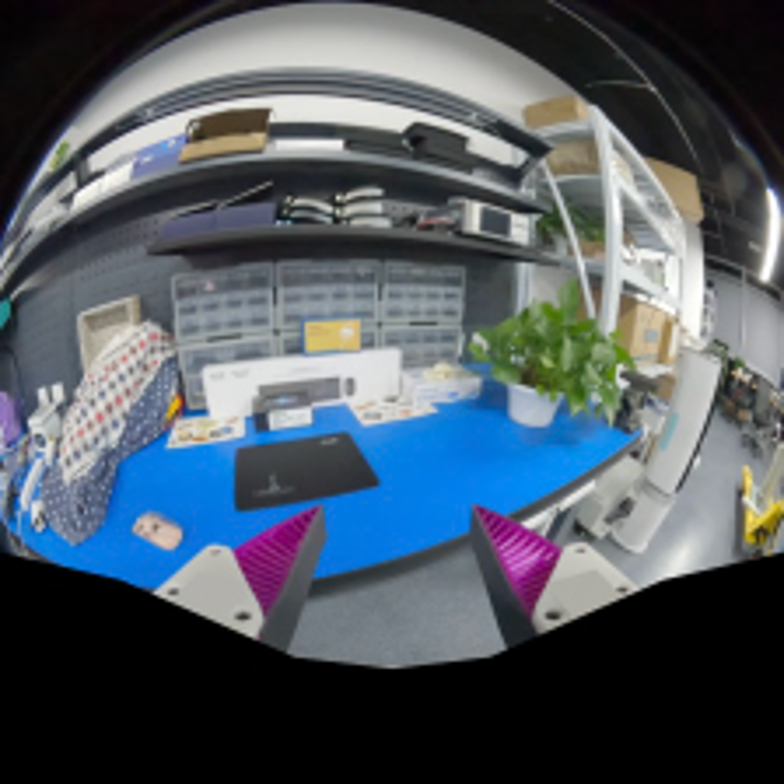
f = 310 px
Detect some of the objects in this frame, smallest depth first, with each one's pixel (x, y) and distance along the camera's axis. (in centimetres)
- black mouse pad: [327, 463]; 57.8 cm
- green potted plant: [547, 355]; 64.1 cm
- clear plastic box: [218, 302]; 67.8 cm
- clear plastic box: [194, 358]; 69.5 cm
- yellow box: [341, 334]; 76.9 cm
- clear plastic box: [348, 292]; 80.3 cm
- clear plastic box: [369, 334]; 86.9 cm
- clear plastic box: [414, 292]; 87.6 cm
- clear plastic box: [421, 344]; 95.2 cm
- brown cardboard box: [638, 323]; 97.1 cm
- green potted plant: [551, 229]; 99.2 cm

